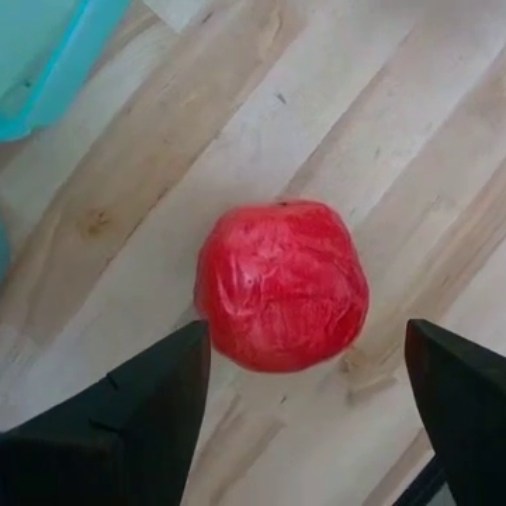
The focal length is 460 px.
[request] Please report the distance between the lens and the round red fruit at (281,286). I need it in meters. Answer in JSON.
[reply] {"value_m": 0.175}
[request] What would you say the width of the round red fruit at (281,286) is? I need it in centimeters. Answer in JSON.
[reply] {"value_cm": 7.0}
